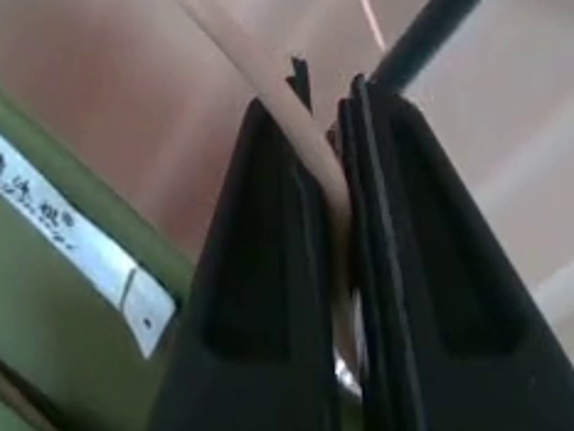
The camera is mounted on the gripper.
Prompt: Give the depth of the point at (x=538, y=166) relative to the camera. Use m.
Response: 0.89 metres from the camera.

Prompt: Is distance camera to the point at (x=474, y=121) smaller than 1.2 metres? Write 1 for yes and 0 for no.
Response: 1

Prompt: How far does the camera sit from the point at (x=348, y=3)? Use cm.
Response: Its depth is about 65 centimetres.

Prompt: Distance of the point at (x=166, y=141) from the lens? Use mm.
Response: 828 millimetres, roughly.

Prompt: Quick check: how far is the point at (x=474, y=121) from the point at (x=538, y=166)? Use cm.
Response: I'd say 11 centimetres.

